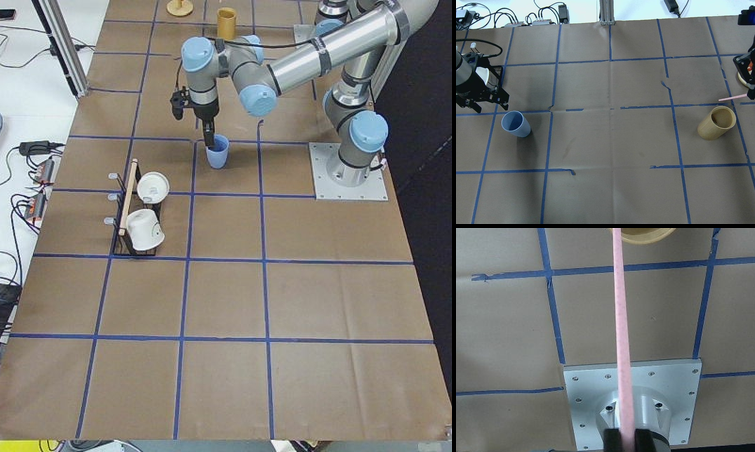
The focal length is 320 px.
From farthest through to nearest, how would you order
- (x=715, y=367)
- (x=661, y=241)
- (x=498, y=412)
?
1. (x=498, y=412)
2. (x=715, y=367)
3. (x=661, y=241)

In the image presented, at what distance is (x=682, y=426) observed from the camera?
2.302ft

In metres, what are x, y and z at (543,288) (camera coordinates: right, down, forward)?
(-0.094, -0.078, 0.487)

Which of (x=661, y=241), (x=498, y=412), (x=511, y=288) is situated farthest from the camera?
(x=498, y=412)

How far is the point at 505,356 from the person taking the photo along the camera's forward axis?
57.2cm

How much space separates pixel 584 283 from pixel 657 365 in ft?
0.677

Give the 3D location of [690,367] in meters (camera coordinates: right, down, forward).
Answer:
(0.154, 0.049, 0.590)

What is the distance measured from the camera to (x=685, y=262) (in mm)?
467

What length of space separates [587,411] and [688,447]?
29.1cm

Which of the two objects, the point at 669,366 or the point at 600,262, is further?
the point at 669,366

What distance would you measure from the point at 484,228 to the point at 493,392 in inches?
12.88

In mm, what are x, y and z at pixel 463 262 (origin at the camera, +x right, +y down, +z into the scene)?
(-201, -110, 456)

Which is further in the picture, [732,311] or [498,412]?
[498,412]

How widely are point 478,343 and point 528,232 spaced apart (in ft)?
0.731

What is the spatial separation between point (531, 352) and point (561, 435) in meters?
0.250

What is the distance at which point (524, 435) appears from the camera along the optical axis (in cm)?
72.0

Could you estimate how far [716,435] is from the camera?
74.3 centimetres

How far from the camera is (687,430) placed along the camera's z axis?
0.711 meters

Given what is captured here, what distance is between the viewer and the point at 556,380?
2.013ft

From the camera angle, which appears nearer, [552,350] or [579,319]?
[579,319]

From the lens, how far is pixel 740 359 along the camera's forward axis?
0.596 metres

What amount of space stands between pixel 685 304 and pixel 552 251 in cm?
22.2

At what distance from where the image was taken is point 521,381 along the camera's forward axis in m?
0.612
